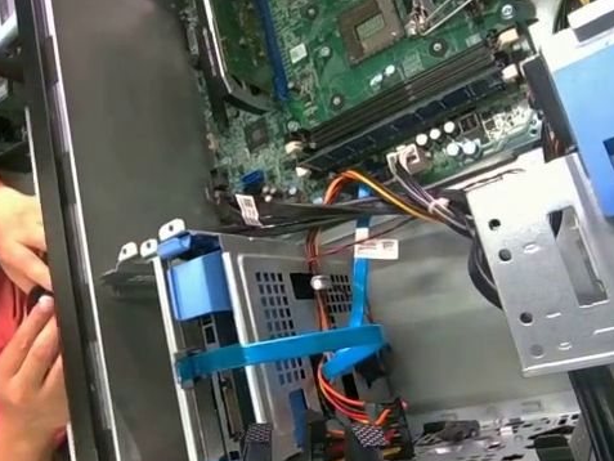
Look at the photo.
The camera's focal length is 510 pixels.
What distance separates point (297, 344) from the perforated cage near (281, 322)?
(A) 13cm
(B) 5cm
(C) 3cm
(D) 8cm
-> D
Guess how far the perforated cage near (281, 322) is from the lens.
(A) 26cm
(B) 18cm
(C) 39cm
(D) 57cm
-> A
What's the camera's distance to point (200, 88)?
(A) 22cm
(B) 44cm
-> B
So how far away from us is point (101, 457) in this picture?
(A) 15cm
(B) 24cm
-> B
